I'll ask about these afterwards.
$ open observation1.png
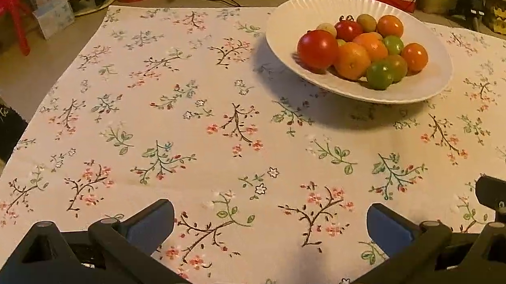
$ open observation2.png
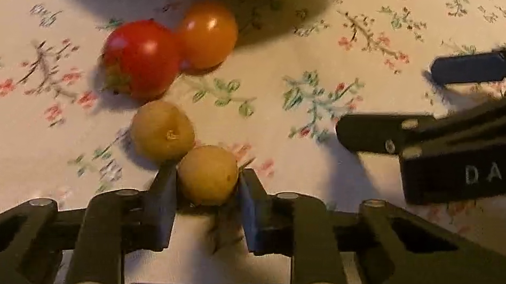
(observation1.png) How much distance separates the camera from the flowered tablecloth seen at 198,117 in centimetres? 27.7
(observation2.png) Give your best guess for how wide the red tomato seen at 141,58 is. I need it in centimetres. 3.7
